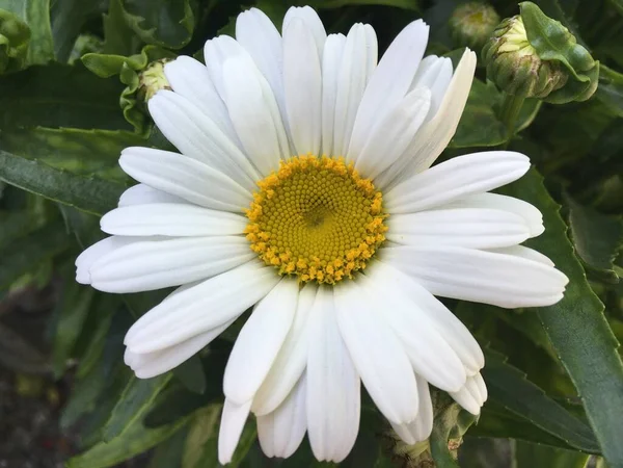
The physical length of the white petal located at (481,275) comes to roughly 1.2 in.
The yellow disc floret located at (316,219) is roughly 0.9 in across.
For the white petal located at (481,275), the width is 0.3 in.
